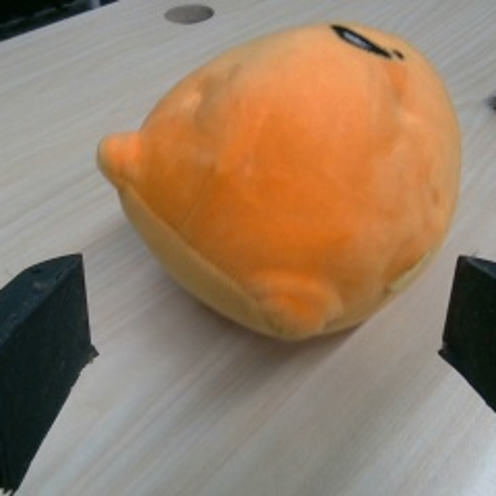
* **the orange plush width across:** 12 cm
